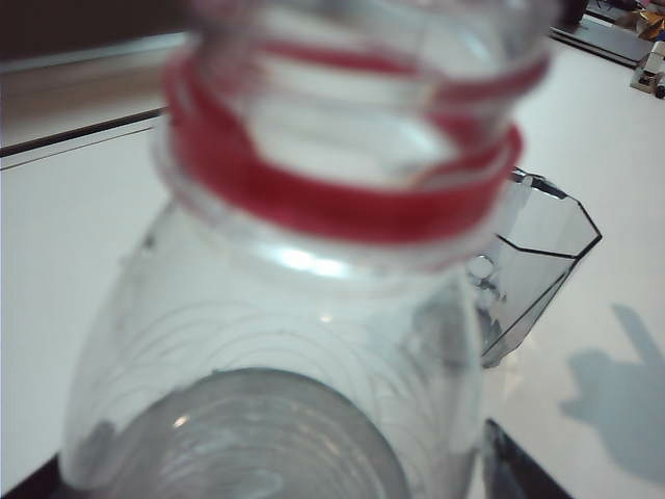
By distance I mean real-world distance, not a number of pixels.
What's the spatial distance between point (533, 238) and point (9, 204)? It comes to 35 centimeters.
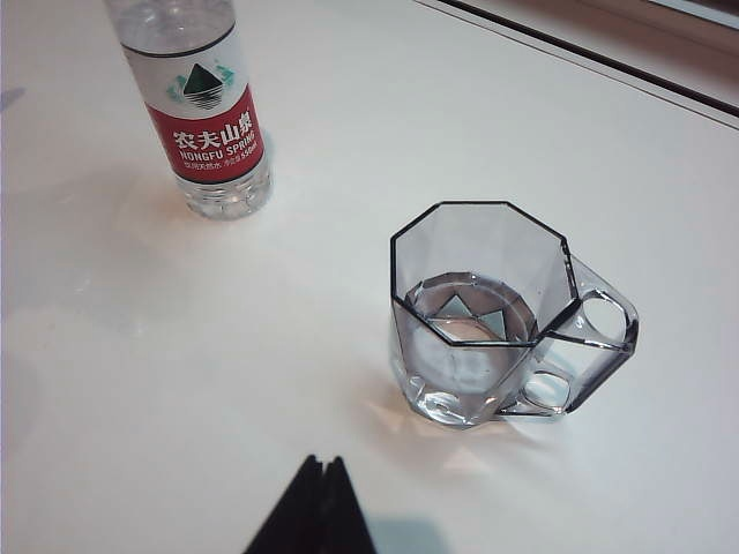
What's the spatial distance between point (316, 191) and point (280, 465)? It comes to 20 centimeters.
